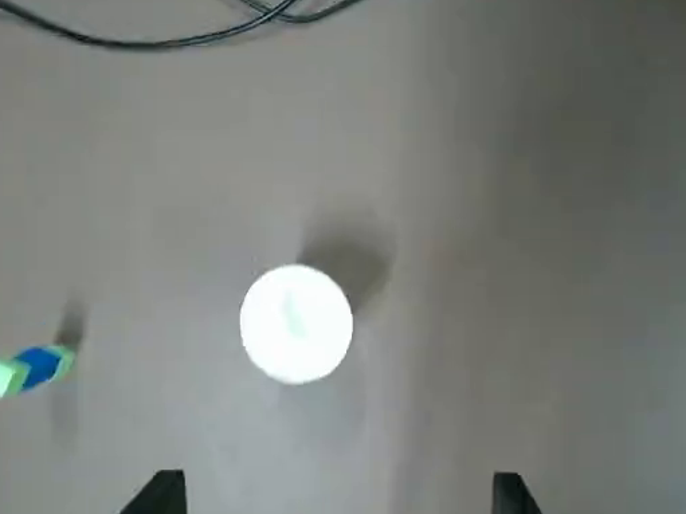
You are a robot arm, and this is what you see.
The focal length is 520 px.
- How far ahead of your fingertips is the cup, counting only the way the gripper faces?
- 186 millimetres.
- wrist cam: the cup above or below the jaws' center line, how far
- Up 19 millimetres.
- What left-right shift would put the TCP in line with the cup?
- Left 42 millimetres.
